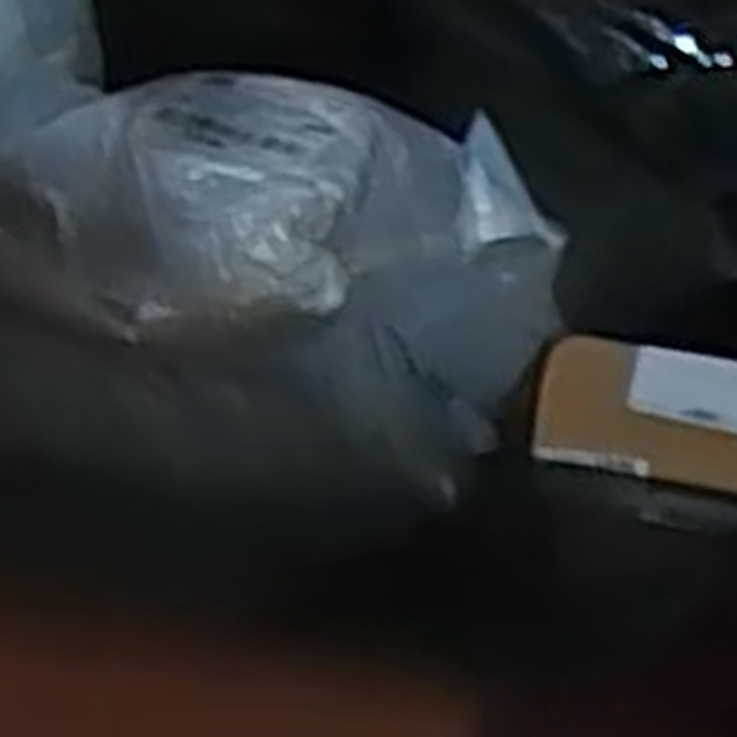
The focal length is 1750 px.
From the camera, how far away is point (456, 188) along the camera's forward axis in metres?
0.746

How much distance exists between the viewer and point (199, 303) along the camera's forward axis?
0.643 metres

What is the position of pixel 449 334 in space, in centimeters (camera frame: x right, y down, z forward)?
(3.6, -1.5, 77.9)

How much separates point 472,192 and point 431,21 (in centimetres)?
9.1

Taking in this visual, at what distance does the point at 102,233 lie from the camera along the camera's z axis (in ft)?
2.149

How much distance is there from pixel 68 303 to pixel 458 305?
18.9cm

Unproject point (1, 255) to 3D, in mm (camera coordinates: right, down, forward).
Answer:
(-140, -43, 661)

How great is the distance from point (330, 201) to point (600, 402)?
7.91 inches

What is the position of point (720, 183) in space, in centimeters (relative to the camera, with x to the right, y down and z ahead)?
(13.5, -7.1, 68.4)

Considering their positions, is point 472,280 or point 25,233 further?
point 472,280

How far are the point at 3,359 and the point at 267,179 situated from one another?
0.415 ft

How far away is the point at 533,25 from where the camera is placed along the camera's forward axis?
683 mm

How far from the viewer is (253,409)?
0.694 meters

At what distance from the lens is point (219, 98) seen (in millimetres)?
702

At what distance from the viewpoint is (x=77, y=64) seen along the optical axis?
763 mm

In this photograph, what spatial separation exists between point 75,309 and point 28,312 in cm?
2.1

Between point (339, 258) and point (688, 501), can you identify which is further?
point (688, 501)

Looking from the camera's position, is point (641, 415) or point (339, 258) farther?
point (641, 415)

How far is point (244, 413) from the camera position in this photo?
0.694 metres

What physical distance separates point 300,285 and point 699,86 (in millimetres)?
177

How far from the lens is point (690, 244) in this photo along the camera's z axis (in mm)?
831
